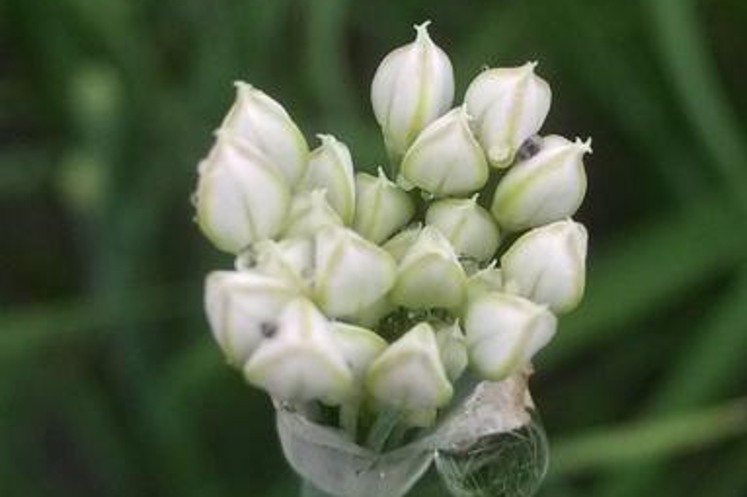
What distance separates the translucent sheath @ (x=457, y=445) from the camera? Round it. 12 centimetres
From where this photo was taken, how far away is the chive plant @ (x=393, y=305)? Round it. 11 centimetres
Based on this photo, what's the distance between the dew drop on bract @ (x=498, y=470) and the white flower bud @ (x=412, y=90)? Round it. 2 centimetres
